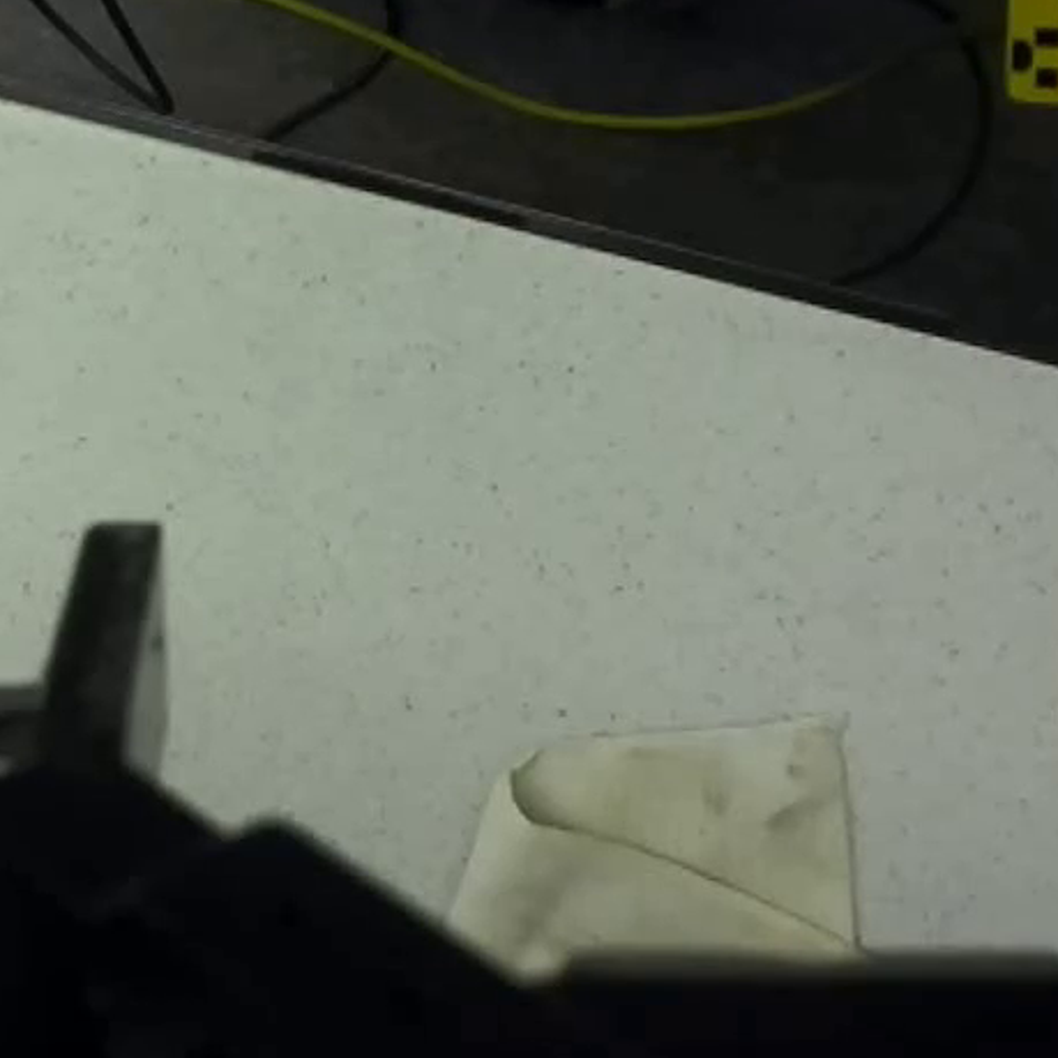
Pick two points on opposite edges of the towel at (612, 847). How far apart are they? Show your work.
True size ≈ 12.2 cm
Edge pixels: (468, 854), (853, 836)
Size in pixels = √((853 - 468)² + (854 - 836)²) = 385 px
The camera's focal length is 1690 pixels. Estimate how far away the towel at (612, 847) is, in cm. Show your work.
Distance = focal length × true size / size in pixels = 1690 × 12.2 / 385 = 53.6 cm
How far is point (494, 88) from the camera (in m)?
1.359
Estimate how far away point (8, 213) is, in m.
0.538
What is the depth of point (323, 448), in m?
0.539
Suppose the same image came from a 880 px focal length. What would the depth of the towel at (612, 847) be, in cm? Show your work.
Distance = focal length × true size / size in pixels = 880 × 12.2 / 385 = 27.9 cm
